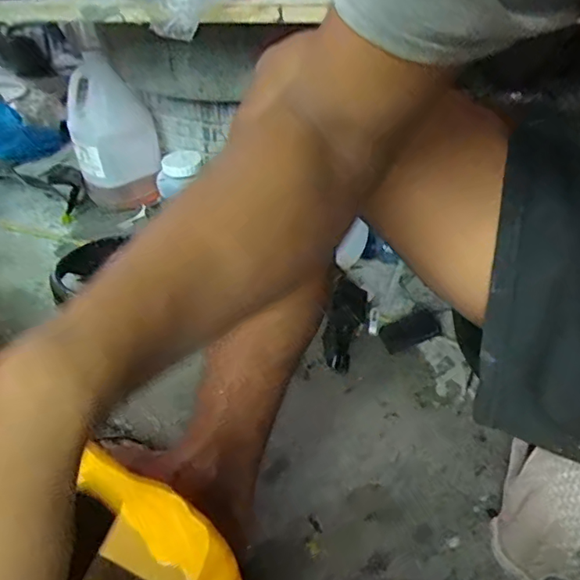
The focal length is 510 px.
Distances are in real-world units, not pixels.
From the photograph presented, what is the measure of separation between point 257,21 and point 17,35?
113.1 cm

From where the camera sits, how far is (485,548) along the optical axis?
1.702ft

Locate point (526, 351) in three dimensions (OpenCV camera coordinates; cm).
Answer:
(18.0, 4.7, 38.9)

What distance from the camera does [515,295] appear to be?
388 millimetres

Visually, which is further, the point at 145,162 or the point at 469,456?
the point at 145,162

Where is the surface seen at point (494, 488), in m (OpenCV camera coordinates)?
(0.226, 0.220, 0.565)

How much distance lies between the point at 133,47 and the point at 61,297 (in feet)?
1.23

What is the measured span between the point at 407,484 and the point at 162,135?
76.3 cm

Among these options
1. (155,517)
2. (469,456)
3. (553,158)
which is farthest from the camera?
(469,456)

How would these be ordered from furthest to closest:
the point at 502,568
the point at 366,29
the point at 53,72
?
the point at 53,72, the point at 502,568, the point at 366,29

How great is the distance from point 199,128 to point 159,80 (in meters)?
0.13

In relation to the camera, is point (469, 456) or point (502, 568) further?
point (469, 456)

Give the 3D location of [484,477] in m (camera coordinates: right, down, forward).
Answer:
(0.220, 0.212, 0.578)

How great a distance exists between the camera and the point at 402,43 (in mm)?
234

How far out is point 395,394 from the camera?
0.68m

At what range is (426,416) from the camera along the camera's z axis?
652 millimetres

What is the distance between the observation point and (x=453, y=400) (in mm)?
664

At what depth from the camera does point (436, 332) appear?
752 millimetres

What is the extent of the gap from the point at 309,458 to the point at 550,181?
0.40 m

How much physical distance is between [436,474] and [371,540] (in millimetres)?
111

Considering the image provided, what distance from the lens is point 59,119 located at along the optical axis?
124.7cm

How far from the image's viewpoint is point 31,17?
64.3cm
